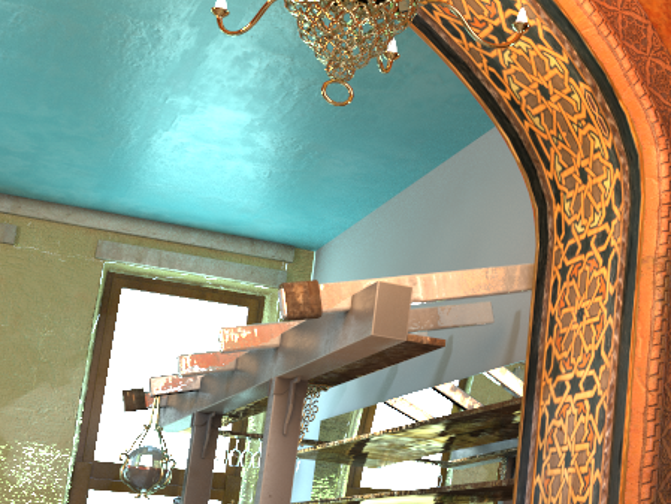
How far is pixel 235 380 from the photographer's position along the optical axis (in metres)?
8.48

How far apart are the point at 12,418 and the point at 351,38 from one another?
28.8ft

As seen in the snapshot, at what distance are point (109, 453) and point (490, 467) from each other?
5460 mm

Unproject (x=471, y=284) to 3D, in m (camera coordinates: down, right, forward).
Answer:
(0.17, 0.70, 6.52)

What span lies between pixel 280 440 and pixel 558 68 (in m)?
2.76

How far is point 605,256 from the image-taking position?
228 inches

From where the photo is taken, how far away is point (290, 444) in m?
7.40

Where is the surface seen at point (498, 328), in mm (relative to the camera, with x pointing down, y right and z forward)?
(502, 1079, 8354)

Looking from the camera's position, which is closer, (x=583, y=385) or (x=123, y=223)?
(x=583, y=385)

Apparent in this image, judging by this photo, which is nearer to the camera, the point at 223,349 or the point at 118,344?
the point at 223,349

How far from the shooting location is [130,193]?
11970 millimetres

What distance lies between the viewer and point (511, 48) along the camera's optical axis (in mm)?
6101

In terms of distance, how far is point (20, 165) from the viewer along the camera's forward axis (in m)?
11.5

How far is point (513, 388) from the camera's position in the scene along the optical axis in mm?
7807

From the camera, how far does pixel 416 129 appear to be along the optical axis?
938 cm

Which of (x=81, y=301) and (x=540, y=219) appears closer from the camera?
(x=540, y=219)

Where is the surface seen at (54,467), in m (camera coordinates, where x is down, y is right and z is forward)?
(1.95, -2.42, 12.17)

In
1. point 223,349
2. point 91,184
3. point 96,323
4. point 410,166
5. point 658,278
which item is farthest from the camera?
point 96,323

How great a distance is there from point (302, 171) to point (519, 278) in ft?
14.2

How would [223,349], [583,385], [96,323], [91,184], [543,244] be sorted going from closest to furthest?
[583,385], [543,244], [223,349], [91,184], [96,323]

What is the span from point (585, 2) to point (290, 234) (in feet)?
24.3

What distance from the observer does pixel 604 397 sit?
218 inches

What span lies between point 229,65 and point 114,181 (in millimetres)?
3270
